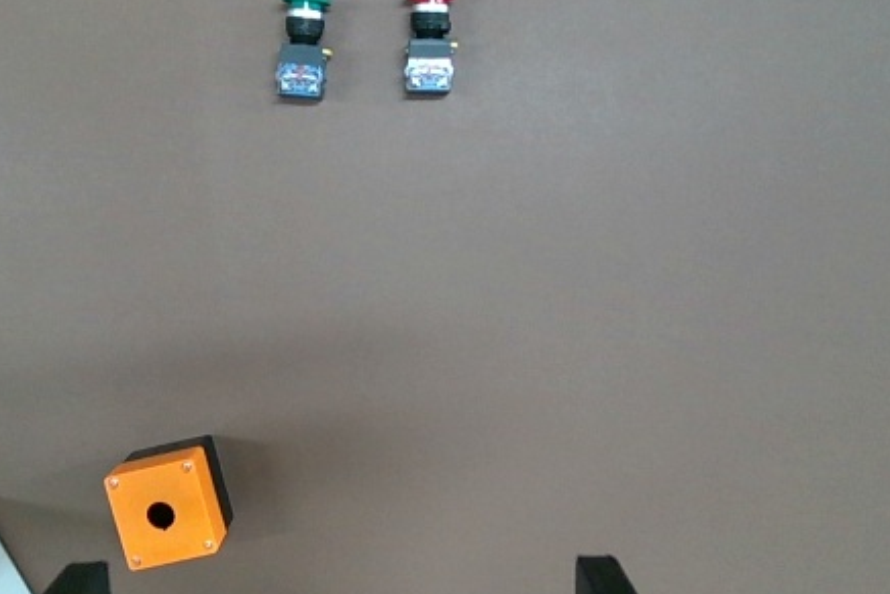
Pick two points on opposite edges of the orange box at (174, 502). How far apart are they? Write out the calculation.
Real span ≈ 8.7 cm
Opposite edges: (115, 519), (226, 488)
Span in the image = √((226 - 115)² + (519 - 488)²) = 115 px
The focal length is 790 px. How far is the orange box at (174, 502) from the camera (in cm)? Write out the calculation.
Distance from the camera = focal length × real span / span in the image = 790 × 8.7 / 115 = 59.8 cm
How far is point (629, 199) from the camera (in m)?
0.642
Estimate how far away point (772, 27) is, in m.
0.625
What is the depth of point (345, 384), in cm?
66.2
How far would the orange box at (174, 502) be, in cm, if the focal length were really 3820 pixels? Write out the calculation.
Distance from the camera = focal length × real span / span in the image = 3820 × 8.7 / 115 = 289.0 cm
